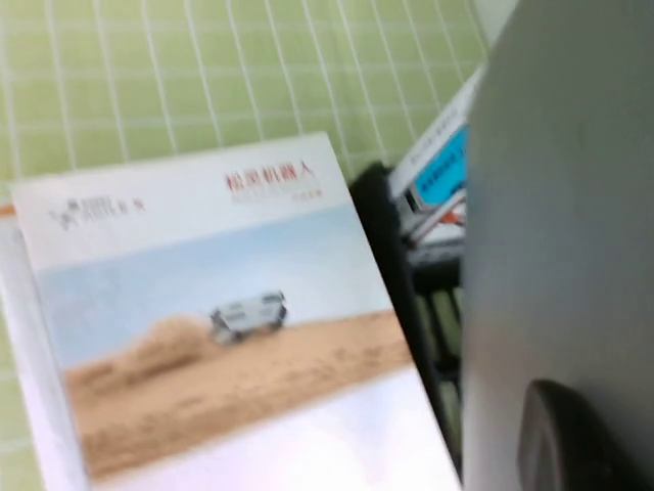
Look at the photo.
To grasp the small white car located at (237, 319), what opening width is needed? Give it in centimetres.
2.1 centimetres
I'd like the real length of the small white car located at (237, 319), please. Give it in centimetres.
5.0 centimetres
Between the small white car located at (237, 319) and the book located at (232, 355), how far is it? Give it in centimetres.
2.3 centimetres
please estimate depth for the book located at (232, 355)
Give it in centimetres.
39.0 centimetres
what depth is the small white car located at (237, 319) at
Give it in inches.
15.6 inches
